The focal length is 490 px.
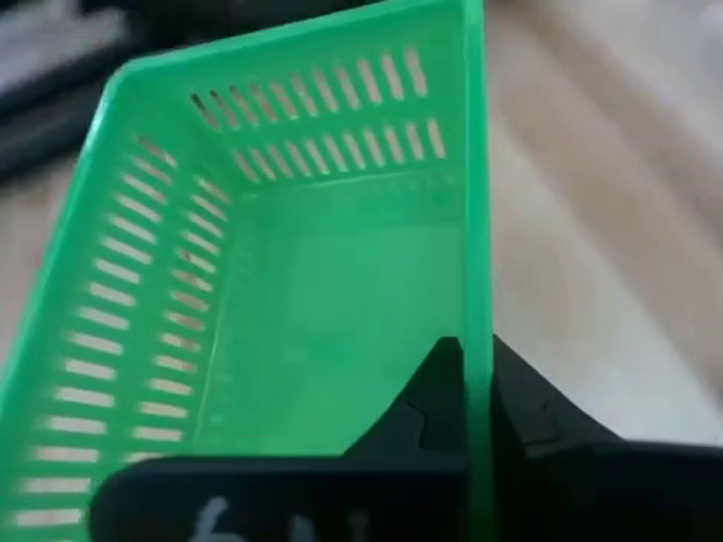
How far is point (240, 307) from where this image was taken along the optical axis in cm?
19.3

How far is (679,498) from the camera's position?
0.032 meters

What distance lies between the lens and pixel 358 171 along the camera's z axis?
0.650ft

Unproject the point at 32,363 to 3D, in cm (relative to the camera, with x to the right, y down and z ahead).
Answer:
(-8.9, 2.5, 14.0)

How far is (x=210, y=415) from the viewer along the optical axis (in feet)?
0.585

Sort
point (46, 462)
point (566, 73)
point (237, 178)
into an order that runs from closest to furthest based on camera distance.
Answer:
point (46, 462) → point (237, 178) → point (566, 73)

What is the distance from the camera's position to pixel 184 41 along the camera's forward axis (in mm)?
343

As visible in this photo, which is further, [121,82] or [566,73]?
[566,73]

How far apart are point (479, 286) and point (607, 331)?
145mm

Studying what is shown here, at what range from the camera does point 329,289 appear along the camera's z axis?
0.604 ft

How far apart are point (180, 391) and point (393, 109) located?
0.125 meters

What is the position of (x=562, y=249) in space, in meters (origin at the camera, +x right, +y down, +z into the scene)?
(0.098, -0.010, 0.229)

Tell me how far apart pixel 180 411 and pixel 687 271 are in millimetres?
218

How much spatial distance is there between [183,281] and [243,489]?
16.0cm

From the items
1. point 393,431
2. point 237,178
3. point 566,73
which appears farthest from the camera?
point 566,73

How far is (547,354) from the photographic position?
210mm

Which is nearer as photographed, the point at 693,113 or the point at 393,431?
the point at 393,431

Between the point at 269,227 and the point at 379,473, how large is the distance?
177 mm

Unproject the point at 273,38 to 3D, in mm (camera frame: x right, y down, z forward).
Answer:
(-27, -74, 157)

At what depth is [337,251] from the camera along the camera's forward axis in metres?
0.190

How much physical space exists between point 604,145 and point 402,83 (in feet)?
0.470

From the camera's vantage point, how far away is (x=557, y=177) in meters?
0.248
